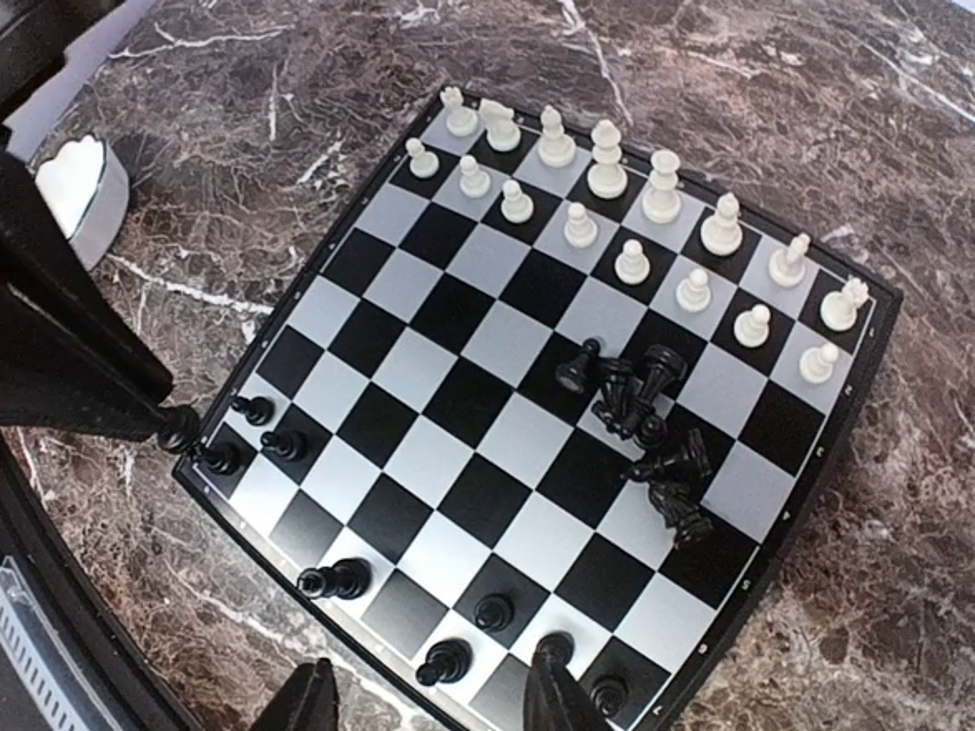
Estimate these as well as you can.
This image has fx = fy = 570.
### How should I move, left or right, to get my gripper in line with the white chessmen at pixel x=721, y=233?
right

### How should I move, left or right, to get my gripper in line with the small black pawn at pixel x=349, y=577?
left

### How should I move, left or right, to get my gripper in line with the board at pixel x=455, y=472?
right

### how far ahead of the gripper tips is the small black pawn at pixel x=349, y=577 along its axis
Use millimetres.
124

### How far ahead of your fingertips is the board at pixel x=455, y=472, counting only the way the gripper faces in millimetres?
150

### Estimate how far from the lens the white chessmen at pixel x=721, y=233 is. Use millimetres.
226

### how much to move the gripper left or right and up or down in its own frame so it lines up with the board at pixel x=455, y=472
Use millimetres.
right by 11; down by 50

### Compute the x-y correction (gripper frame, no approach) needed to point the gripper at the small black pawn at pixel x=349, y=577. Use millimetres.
left by 36; down by 89

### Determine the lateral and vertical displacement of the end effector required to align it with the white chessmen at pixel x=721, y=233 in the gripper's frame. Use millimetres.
right by 131; up by 57

